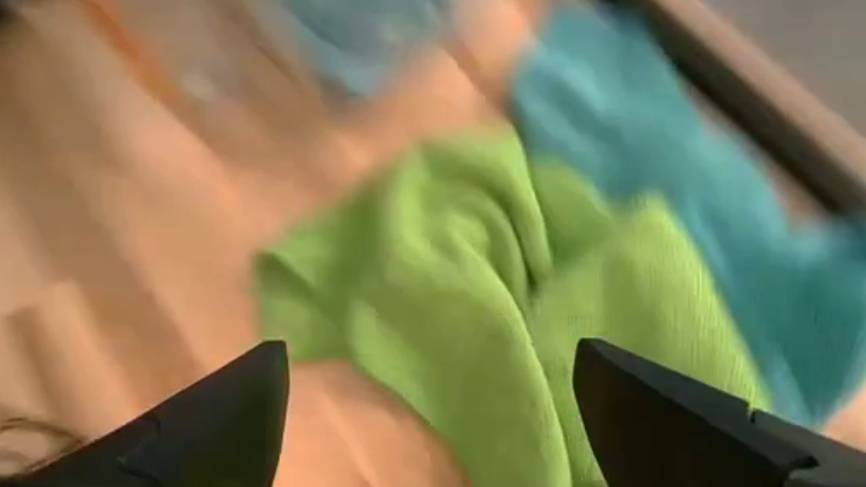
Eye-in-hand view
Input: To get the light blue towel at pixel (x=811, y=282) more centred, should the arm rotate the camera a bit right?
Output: Yes
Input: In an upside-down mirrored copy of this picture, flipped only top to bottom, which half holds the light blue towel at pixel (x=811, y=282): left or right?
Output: Right
